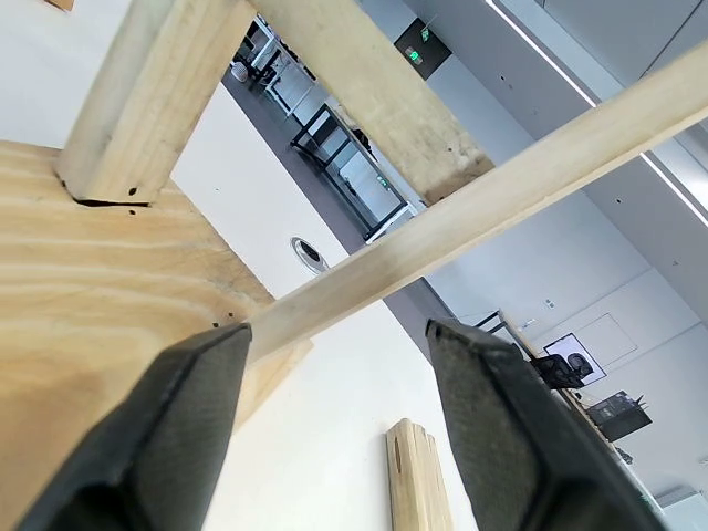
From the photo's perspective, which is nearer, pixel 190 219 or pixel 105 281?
pixel 105 281

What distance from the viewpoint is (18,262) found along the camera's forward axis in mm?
112

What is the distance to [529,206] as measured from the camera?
10.2cm

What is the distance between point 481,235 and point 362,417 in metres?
0.171

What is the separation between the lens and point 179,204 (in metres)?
0.199

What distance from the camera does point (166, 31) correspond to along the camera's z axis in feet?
0.394

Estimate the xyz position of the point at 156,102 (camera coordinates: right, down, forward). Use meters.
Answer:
(-0.079, -0.076, 0.136)

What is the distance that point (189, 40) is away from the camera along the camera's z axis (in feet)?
0.417

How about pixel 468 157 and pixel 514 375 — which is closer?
pixel 514 375

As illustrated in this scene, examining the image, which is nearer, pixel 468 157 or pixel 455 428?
pixel 455 428

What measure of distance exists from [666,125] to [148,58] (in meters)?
0.169

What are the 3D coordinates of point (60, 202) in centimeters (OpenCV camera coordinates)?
(-12.0, -3.5, 13.8)

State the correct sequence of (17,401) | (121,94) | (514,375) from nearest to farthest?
(514,375), (17,401), (121,94)

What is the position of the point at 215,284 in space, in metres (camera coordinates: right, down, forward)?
(-0.072, -0.002, 0.177)

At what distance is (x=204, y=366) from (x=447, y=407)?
61 millimetres

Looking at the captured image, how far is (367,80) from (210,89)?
7.6 centimetres

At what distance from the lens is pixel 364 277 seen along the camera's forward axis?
11.8 centimetres

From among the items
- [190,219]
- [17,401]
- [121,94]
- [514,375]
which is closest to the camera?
[514,375]

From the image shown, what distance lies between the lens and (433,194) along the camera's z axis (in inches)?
4.57

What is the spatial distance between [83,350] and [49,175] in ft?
0.284

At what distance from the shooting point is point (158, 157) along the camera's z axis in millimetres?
156

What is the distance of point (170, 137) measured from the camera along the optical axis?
0.153 metres

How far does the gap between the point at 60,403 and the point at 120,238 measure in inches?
3.07
